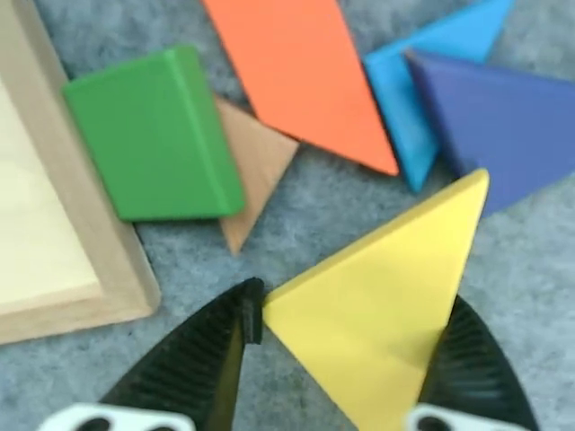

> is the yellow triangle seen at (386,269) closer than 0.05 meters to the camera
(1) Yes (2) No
2
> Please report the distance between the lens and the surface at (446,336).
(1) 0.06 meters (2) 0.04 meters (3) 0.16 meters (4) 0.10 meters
4
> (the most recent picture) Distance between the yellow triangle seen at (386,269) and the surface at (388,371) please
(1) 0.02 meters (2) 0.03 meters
2
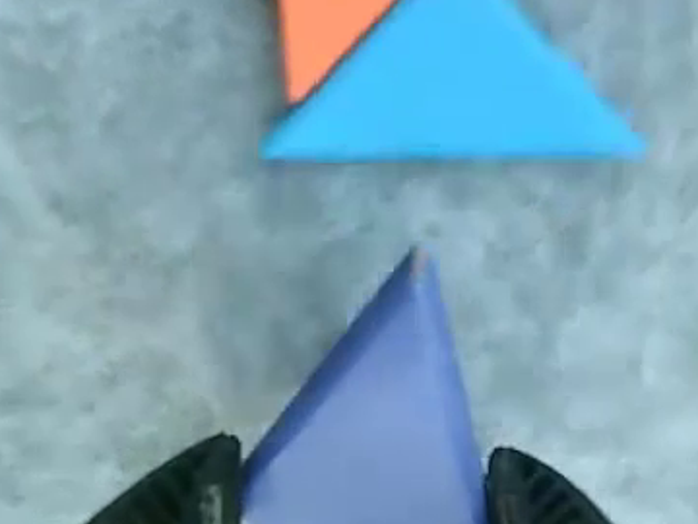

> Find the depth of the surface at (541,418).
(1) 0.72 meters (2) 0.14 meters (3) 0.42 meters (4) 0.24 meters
2
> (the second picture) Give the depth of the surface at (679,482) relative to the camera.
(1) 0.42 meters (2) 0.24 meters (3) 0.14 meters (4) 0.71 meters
3
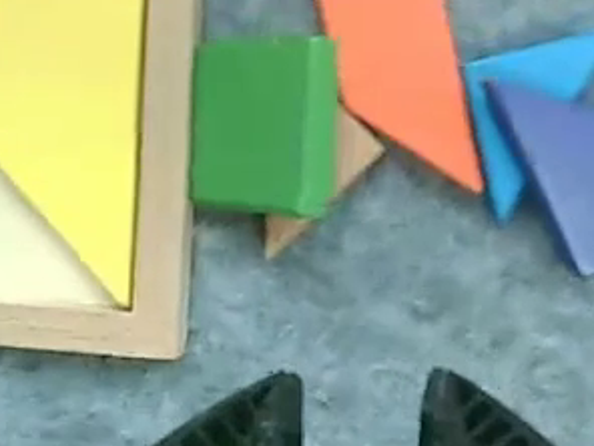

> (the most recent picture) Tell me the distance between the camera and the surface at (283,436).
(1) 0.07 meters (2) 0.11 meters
2
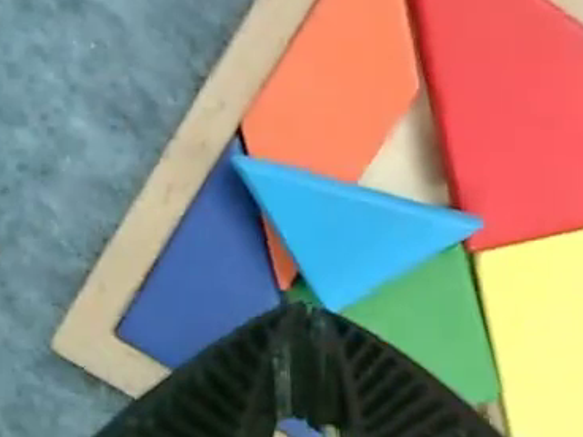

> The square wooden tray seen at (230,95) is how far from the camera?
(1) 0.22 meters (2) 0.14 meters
2
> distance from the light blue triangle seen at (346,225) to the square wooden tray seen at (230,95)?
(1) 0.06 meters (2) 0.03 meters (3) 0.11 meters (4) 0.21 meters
2
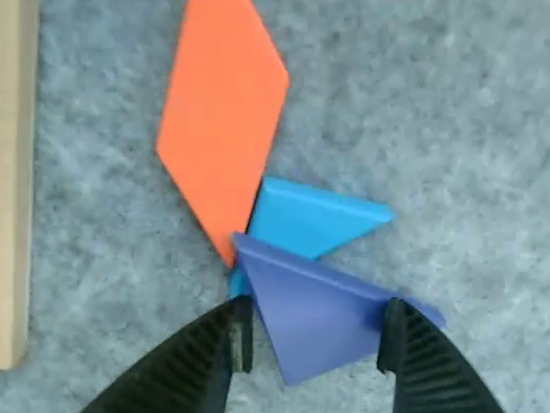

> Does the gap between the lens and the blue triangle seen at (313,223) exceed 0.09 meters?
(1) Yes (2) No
1
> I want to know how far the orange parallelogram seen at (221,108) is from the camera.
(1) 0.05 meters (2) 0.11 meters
2
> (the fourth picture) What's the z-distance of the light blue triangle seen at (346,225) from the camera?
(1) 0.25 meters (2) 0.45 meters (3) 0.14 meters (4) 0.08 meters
3
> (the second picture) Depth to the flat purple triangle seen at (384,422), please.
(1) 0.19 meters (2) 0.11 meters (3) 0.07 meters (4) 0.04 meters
2
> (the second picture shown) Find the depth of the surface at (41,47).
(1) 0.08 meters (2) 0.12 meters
2
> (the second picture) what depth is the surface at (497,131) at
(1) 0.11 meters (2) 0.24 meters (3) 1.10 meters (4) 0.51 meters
1
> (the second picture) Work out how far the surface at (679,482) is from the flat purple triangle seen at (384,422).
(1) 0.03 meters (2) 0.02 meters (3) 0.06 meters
3
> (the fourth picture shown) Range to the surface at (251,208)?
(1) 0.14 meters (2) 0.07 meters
1
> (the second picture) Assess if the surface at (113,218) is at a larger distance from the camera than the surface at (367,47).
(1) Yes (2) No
1
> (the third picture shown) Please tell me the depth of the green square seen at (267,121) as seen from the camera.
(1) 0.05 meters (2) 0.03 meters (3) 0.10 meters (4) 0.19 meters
4
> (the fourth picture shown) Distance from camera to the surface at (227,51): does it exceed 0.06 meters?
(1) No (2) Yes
2
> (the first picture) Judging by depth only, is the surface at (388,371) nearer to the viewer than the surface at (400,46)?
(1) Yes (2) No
2
